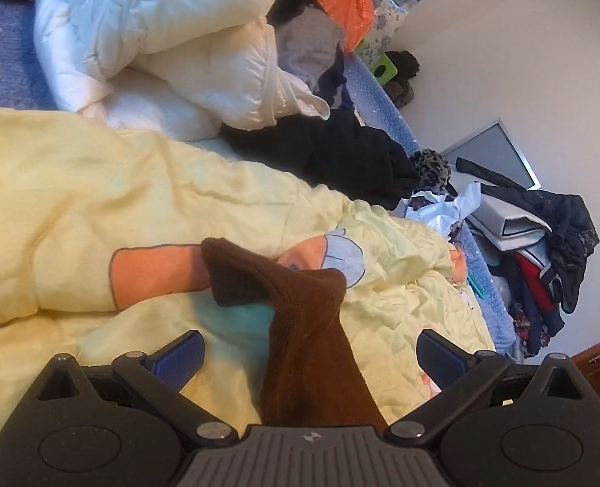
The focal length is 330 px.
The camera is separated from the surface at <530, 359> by 1813 mm.
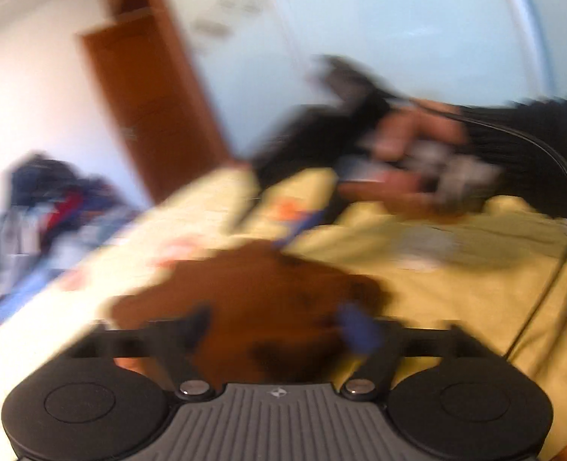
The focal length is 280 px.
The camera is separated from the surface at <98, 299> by 434 mm.
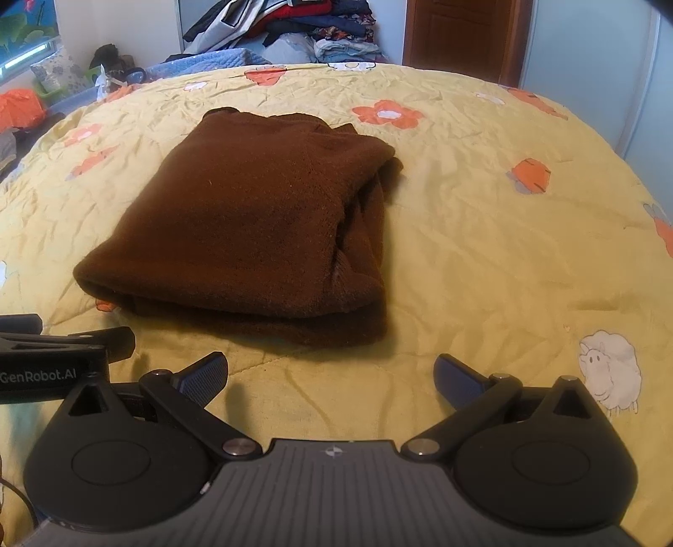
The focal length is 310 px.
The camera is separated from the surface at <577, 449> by 44 mm.
